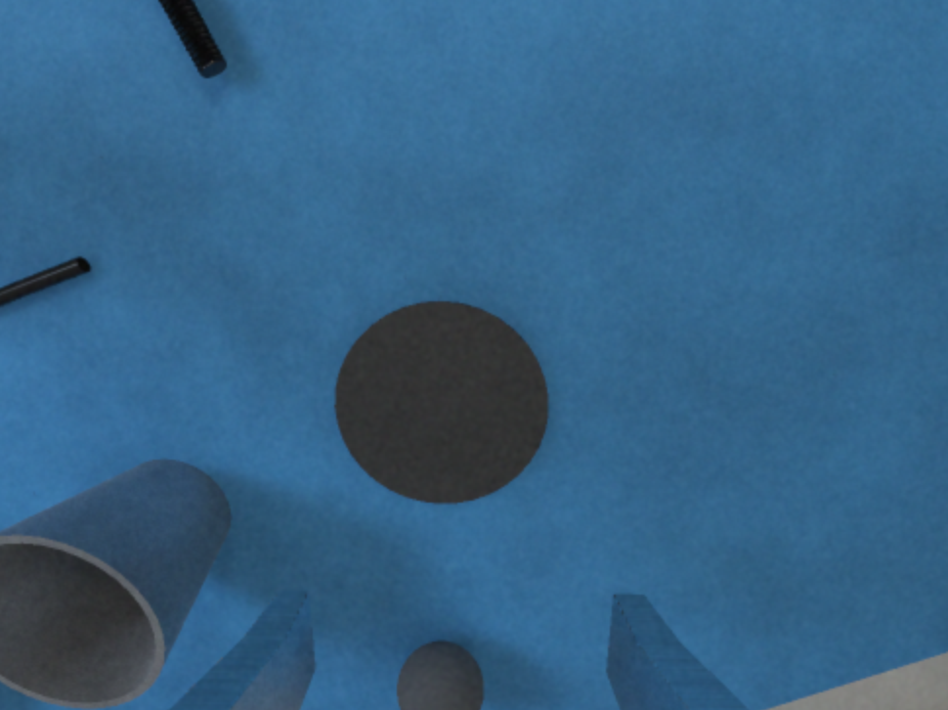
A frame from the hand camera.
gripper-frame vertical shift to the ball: 91 millimeters down.
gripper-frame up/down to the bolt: 169 millimeters up.
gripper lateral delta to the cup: 159 millimeters to the left.
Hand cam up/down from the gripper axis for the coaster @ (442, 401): Up.
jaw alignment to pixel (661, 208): 73 millimeters to the right and 113 millimeters up.
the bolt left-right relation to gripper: Left.
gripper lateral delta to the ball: 9 millimeters to the left.
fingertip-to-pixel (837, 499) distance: 195 millimeters.
